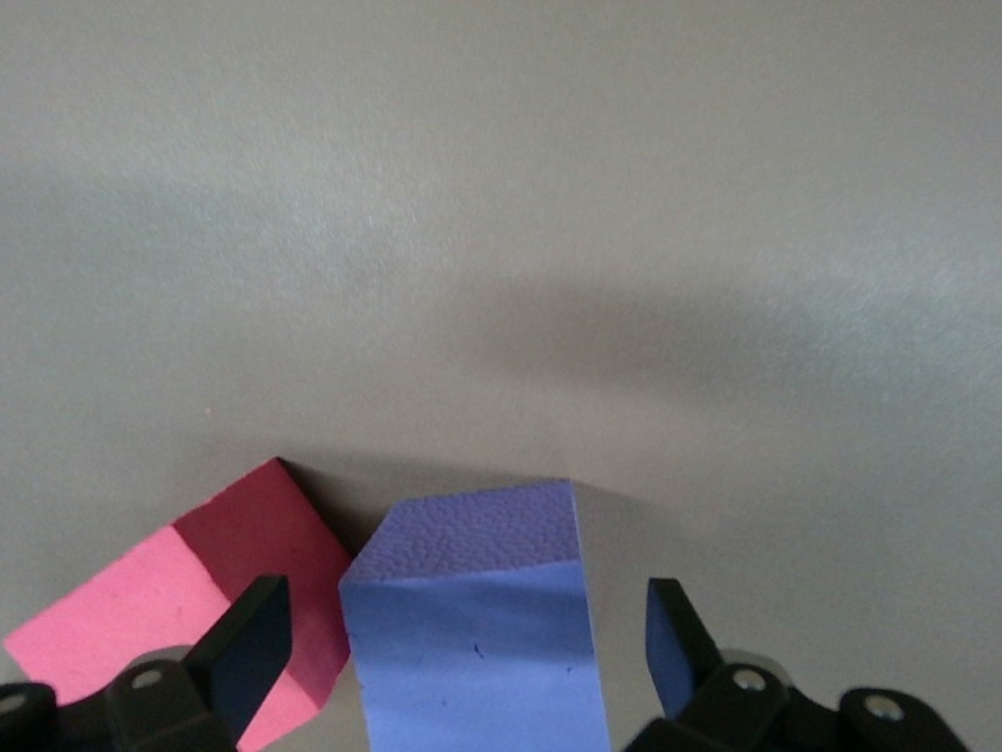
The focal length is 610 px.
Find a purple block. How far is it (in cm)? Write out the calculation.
Location: (464, 596)
Opposite edges: (353, 647), (587, 614)
Size in the image = sqrt((587 - 353)^2 + (647 - 614)^2) = 236 px
Real size ≈ 5.9 cm
Distance = focal length * real size / size in the image = 610 * 5.9 / 236 = 15.2 cm
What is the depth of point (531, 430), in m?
0.200
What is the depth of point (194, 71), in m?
0.186
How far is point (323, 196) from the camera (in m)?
0.191
